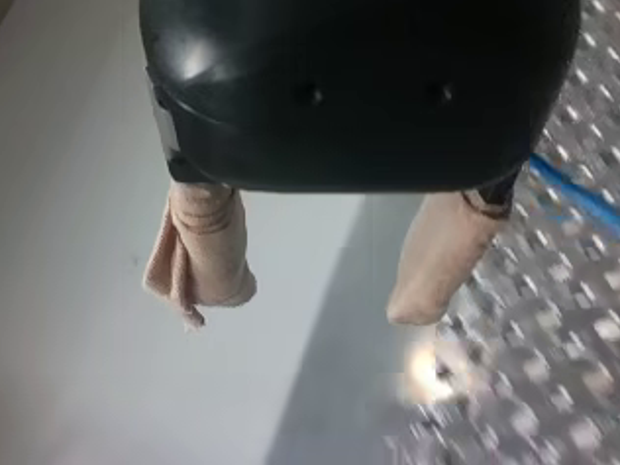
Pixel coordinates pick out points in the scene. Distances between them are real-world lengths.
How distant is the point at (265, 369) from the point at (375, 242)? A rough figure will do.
883 mm.
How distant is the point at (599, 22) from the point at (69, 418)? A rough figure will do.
1252 mm.
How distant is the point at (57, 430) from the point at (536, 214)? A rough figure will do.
1242 mm.
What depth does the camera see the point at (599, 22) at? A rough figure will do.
271 mm.
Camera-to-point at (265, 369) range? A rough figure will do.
1107 mm.
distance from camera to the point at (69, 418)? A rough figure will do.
1236 mm.
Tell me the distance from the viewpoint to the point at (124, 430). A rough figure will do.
1167 mm.
